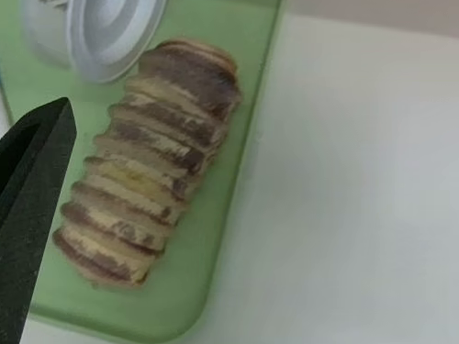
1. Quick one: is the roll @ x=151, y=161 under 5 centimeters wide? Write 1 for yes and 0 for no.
0
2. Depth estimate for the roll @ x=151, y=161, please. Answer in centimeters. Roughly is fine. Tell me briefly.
The camera is separated from the roll @ x=151, y=161 by 33 centimeters.
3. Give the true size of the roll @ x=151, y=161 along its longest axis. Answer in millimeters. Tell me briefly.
Measured end to end, the roll @ x=151, y=161 is approximately 151 millimeters.
